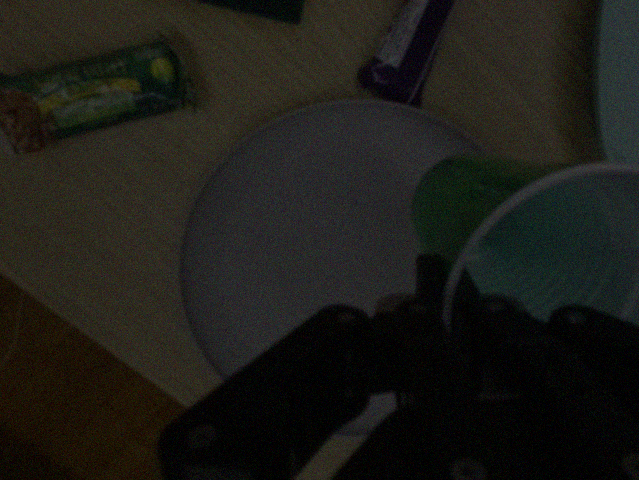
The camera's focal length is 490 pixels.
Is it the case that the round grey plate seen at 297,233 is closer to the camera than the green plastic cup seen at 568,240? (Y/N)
N
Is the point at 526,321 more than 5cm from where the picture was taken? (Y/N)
Y
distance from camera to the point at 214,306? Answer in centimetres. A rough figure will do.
38
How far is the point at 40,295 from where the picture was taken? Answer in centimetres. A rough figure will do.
39
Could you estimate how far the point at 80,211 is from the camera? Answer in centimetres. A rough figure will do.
37
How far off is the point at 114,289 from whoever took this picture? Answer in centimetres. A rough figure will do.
39
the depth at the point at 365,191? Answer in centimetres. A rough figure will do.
35
